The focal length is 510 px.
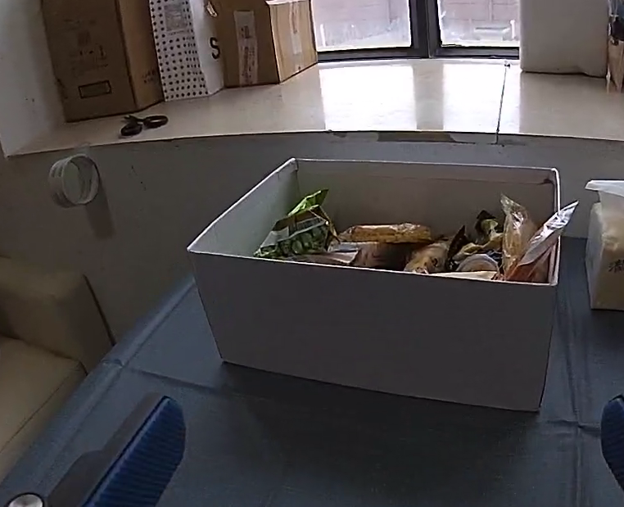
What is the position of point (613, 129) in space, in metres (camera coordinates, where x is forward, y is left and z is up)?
(0.503, -0.351, 0.149)

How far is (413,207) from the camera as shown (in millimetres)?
521

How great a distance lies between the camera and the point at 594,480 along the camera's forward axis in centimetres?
27.9

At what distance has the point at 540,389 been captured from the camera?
33.2 cm

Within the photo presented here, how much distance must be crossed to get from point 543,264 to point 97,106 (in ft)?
3.08

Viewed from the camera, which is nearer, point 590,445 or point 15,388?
point 590,445

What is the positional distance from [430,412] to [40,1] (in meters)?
1.08

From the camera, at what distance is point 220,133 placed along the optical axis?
0.67 metres

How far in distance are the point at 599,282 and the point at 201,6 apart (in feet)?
2.78

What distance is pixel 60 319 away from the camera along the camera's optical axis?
0.91 m

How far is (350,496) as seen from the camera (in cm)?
31.6

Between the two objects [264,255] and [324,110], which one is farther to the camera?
[324,110]

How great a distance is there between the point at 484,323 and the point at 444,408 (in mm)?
89

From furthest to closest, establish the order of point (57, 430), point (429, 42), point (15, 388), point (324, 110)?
1. point (429, 42)
2. point (15, 388)
3. point (324, 110)
4. point (57, 430)

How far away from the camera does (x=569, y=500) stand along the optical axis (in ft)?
0.89

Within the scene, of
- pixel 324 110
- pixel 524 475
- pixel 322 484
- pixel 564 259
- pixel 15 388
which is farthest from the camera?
pixel 15 388

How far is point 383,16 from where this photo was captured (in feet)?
3.43

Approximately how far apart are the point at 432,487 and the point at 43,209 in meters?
0.88

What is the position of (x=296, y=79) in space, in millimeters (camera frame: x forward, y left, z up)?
(946, 38, 338)

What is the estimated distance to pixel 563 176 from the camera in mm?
517

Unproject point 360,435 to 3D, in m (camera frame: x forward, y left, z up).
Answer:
(0.363, -0.034, -0.137)

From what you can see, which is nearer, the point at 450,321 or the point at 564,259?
the point at 450,321

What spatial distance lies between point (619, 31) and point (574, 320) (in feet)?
1.80
